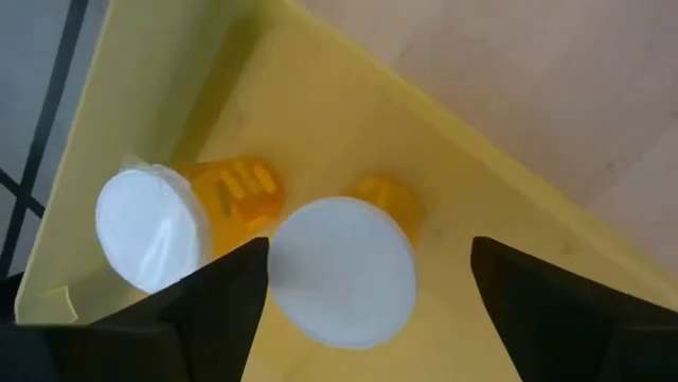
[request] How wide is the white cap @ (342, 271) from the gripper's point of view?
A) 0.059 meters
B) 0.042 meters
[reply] B) 0.042 meters
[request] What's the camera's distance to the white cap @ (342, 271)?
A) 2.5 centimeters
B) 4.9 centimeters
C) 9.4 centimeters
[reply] C) 9.4 centimeters
